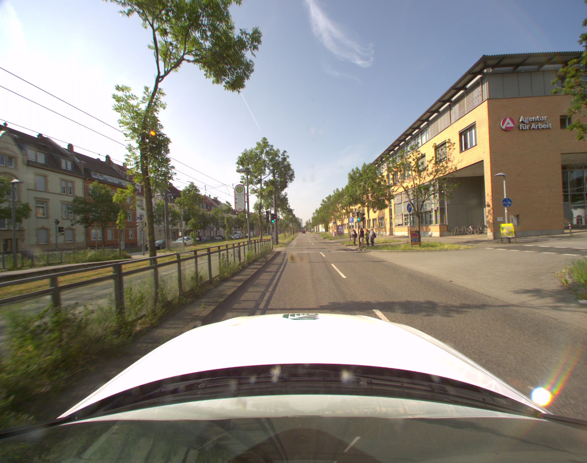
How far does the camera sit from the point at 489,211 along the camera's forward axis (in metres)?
17.9

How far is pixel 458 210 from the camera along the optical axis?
2422 centimetres

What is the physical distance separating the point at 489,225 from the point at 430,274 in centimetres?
1534

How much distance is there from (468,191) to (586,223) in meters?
9.98

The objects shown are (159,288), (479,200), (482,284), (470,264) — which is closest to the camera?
(159,288)

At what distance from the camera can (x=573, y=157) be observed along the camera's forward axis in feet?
60.7

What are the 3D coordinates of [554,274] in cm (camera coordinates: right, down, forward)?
(689, 117, 589)

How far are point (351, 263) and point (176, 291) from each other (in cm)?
799

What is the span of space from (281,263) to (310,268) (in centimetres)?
227

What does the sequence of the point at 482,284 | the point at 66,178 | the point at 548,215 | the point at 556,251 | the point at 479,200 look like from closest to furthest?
the point at 482,284 < the point at 556,251 < the point at 548,215 < the point at 479,200 < the point at 66,178

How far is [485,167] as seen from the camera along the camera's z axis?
17.9m

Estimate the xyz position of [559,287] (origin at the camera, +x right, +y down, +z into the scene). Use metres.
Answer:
(6.04, 1.30, 5.07)

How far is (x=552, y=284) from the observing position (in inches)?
211

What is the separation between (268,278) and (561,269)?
8.10 m

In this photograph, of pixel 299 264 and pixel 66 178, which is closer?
pixel 299 264

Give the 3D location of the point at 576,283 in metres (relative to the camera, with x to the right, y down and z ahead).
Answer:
(6.02, 1.15, 4.75)

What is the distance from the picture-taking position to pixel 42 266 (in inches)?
487

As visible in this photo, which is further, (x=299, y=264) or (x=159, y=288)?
(x=299, y=264)

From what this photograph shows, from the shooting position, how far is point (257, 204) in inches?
657

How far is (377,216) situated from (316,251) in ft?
100

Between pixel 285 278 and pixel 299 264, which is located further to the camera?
pixel 299 264

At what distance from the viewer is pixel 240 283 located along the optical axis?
612 centimetres

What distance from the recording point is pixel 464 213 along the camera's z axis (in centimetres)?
2423
